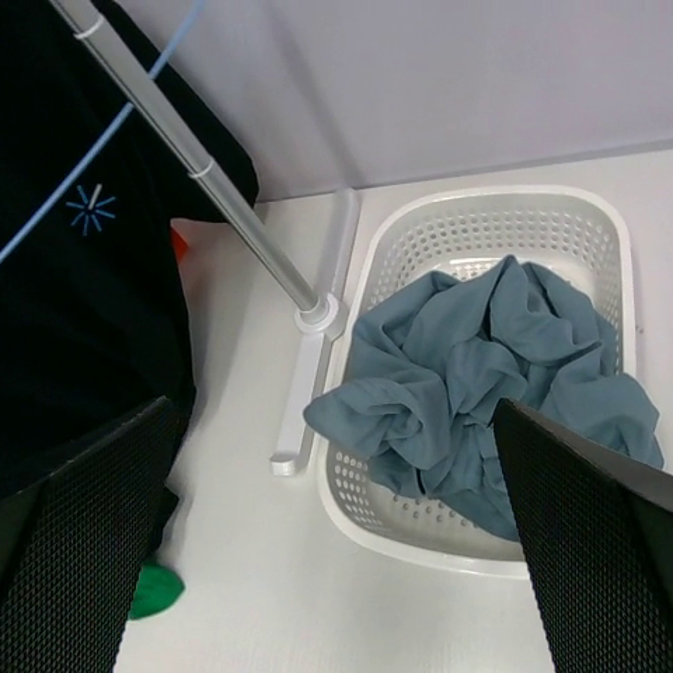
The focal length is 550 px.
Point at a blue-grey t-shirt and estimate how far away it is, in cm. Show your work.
Position in the image: (474, 380)
Edges: (366, 462), (614, 334)
Size in pixels = √((614 - 366)² + (462 - 334)²) = 279 px
Physical size ≈ 23.3 cm
Distance = focal length · physical size / size in pixels = 550 · 23.3 / 279 = 45.9 cm
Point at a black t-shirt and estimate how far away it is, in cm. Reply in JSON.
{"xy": [27, 310], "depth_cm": 45.2}
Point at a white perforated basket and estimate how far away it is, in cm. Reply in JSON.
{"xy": [488, 211], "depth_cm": 56.2}
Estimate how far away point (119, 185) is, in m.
0.541
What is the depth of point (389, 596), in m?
0.469
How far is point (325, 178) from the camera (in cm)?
75.2
